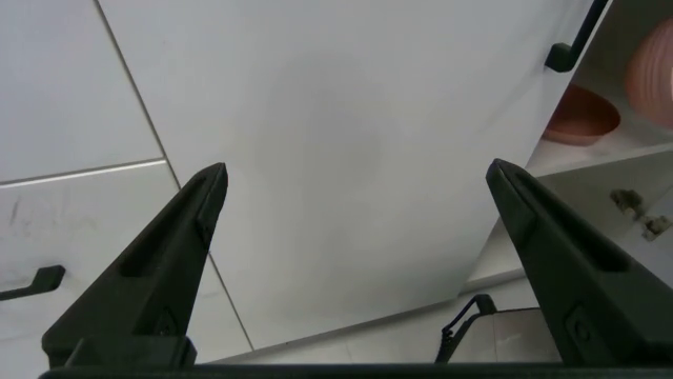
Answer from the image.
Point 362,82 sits 0.246 m from the camera.
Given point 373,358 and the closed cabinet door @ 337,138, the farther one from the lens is point 373,358.
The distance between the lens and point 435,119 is 0.291 m.
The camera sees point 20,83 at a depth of 0.189 m.
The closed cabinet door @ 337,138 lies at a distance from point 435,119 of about 0.088 m.
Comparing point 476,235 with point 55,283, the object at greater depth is point 476,235.
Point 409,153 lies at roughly 0.310 m from the camera.
